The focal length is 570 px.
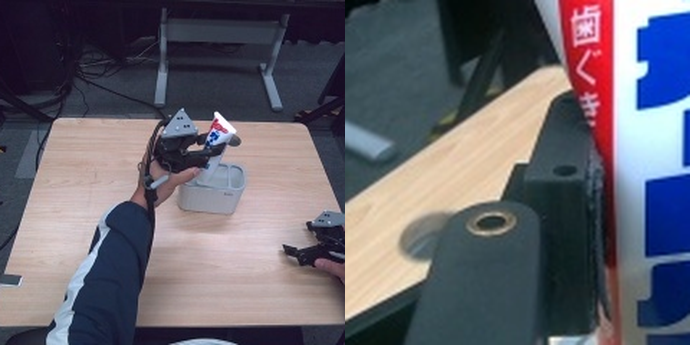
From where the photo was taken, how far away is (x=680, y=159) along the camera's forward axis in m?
0.086

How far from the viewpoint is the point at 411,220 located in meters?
0.449

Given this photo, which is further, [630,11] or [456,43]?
[456,43]

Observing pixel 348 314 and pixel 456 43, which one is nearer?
pixel 348 314

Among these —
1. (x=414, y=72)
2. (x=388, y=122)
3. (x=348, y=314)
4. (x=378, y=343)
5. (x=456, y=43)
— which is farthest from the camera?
(x=414, y=72)

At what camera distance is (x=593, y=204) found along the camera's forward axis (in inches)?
3.24

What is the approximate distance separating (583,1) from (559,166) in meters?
0.024

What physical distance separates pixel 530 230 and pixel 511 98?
0.495m

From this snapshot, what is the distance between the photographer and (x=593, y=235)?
0.083 meters

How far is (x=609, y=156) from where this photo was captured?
0.088m

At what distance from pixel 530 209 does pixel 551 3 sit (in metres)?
0.029

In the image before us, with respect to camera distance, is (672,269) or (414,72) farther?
(414,72)

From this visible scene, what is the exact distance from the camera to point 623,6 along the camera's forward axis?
7.7 centimetres

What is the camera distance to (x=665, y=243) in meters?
0.092

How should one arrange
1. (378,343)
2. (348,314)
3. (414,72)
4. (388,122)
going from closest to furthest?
(378,343) → (348,314) → (388,122) → (414,72)

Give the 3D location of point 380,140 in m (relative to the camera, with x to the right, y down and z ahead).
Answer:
(-0.365, -0.090, 1.695)

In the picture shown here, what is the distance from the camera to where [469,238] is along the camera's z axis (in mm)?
74

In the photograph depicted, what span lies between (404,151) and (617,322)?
5.401ft

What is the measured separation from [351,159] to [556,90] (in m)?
1.246

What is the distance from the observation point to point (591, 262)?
0.084 m

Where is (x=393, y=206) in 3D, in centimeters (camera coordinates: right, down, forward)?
(-9.0, 2.5, 46.3)

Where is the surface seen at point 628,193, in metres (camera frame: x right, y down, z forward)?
(0.018, 0.003, 0.090)
